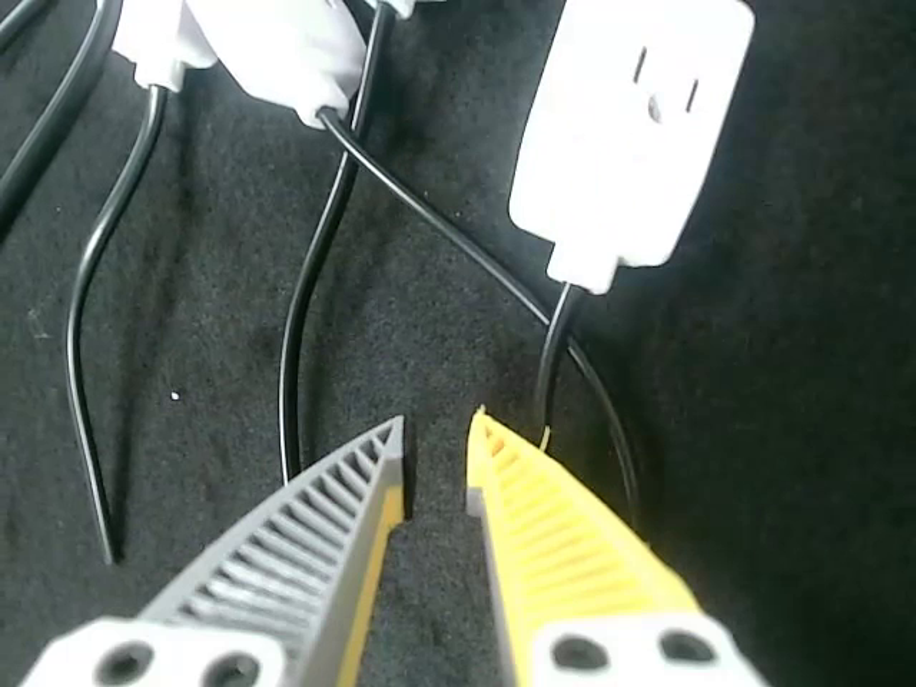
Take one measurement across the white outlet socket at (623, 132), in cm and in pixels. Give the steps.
Actual size ≈ 3.3 cm
Edge pixels: (533, 103), (710, 161)
Size in pixels = sqrt((710 - 533)^2 + (161 - 103)^2) = 186 px
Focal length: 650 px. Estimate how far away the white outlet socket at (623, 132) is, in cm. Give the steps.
Distance from the camera = focal length * actual size / size in pixels = 650 * 3.3 / 186 = 11.5 cm
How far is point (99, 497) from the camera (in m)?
0.180
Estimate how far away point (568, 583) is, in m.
0.086
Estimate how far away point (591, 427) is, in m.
0.139
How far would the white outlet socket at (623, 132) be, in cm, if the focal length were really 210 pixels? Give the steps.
Distance from the camera = focal length * actual size / size in pixels = 210 * 3.3 / 186 = 3.7 cm
